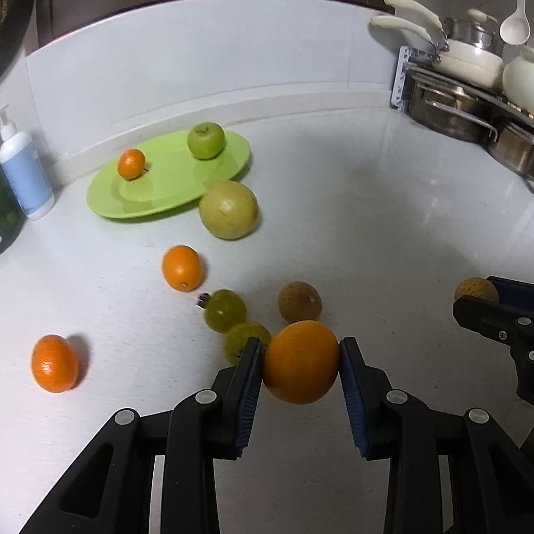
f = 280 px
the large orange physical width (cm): 3
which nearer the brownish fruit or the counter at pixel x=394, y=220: brownish fruit
